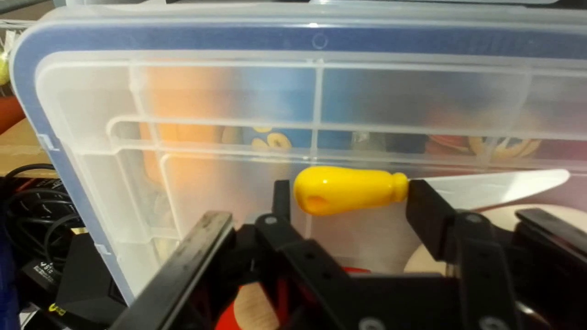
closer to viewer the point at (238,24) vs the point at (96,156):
point at (238,24)
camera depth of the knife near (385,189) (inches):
6.3
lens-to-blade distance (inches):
6.6
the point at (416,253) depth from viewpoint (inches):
7.7
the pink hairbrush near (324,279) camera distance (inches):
Not in view.
